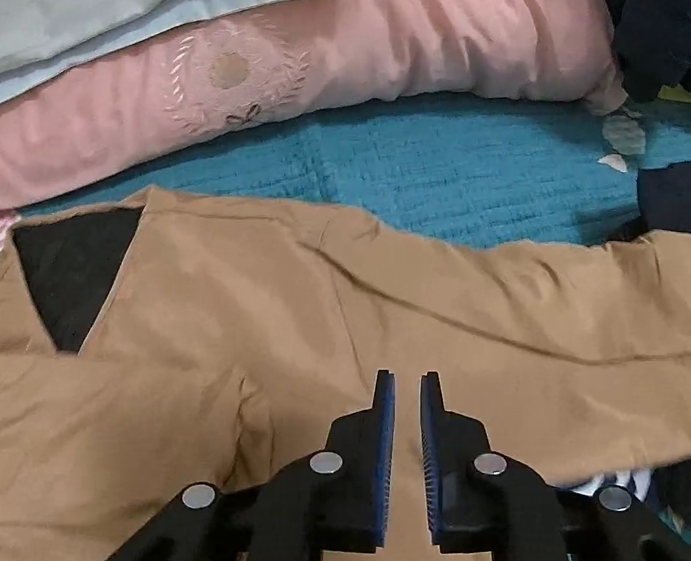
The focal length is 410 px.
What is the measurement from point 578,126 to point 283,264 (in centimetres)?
38.2

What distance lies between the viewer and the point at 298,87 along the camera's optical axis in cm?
31.2

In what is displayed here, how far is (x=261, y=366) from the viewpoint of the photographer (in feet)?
0.784

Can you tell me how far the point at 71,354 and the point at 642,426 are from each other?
370 mm

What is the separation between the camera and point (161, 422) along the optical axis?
210 mm

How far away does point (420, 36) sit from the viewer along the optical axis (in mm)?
293

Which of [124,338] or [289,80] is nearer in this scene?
[124,338]

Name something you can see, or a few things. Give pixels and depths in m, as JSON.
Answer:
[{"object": "pink pillow", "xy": [338, 38], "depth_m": 0.282}, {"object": "tan shirt", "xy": [286, 372], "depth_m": 0.235}, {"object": "teal quilt", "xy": [460, 171], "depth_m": 0.354}]

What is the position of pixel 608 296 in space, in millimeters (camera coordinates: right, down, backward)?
(177, 11, -236)

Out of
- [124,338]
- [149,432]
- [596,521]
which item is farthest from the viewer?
[124,338]

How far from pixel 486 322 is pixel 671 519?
0.212 metres

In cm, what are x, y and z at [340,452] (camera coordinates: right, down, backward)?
(-0.2, 3.7, -8.4)

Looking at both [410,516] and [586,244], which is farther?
[586,244]

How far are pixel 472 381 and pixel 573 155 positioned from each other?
11.82 inches

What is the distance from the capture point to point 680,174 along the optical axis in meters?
0.243

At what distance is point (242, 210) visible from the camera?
295 mm

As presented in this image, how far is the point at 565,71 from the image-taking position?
32.6 cm

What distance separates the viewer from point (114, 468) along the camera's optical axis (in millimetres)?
190
